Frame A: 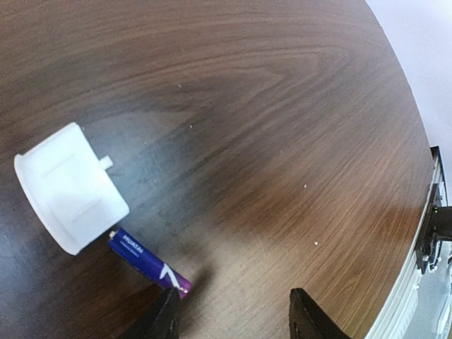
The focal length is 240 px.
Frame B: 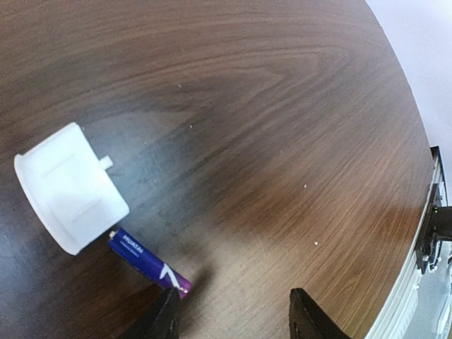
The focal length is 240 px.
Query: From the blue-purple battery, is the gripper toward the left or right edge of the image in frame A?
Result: Right
